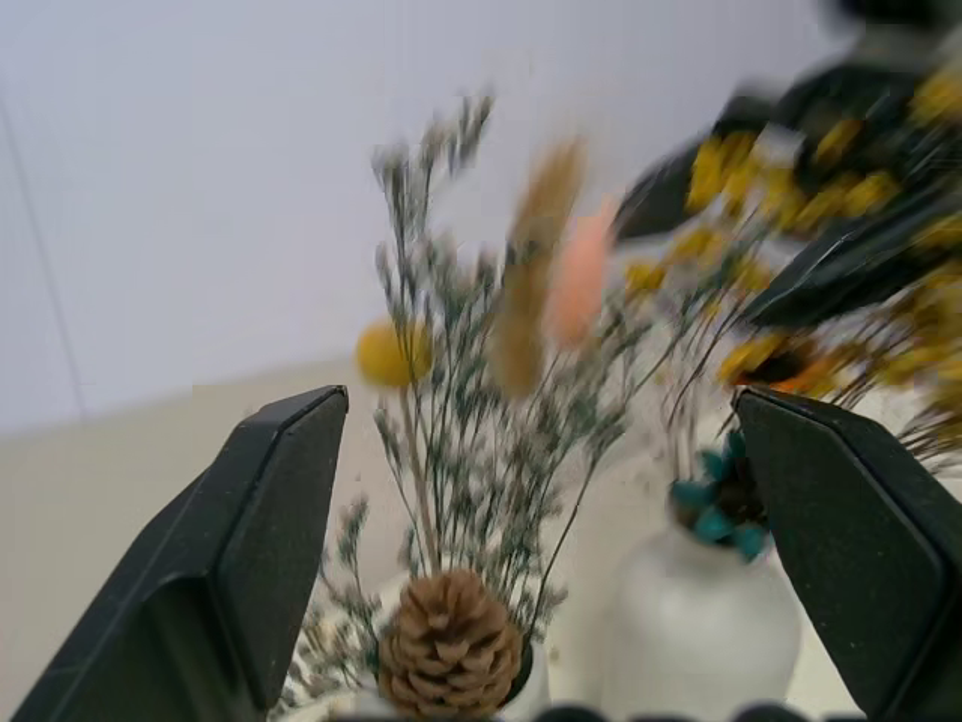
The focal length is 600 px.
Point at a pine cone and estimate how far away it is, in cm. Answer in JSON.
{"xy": [448, 649], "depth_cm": 18.2}
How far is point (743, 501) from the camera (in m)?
0.213
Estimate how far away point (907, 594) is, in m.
0.064
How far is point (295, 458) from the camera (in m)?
0.076
